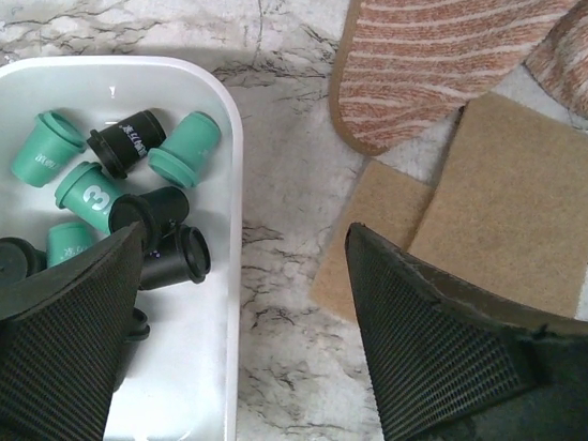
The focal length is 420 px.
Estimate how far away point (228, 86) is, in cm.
30.0
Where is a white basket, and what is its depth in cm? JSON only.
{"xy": [178, 390], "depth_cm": 25.5}
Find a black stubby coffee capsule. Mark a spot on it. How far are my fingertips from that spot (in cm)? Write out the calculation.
Where the fingertips would meet: pixel (234, 237), depth ≈ 14.9 cm
Black stubby coffee capsule: pixel (123, 143), depth ≈ 25.9 cm
Ahead = object depth − fingertip depth = 25.9 − 14.9 = 11.0 cm
Right of the fingertips ≈ -7.3 cm
Down from the fingertips ≈ -4.4 cm
Distance = √(ahead² + right² + down²) = √(11.0² + (-7.3)² + (-4.4)²) = 13.9 cm
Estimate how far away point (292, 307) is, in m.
0.266
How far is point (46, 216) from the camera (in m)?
0.278
